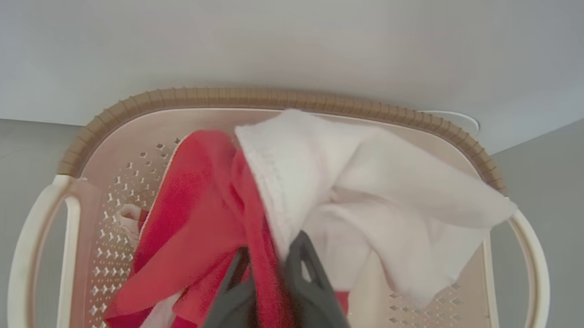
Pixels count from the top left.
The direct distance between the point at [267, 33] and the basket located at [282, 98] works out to 6.0 centimetres.
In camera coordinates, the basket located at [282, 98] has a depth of 26.0 centimetres.
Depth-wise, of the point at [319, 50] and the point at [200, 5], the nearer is the point at [200, 5].
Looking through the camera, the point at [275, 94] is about 26.1 centimetres away.
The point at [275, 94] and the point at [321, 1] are 8.6 centimetres apart.
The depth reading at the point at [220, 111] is 24.8 centimetres.
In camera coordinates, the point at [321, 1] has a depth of 18.6 centimetres.
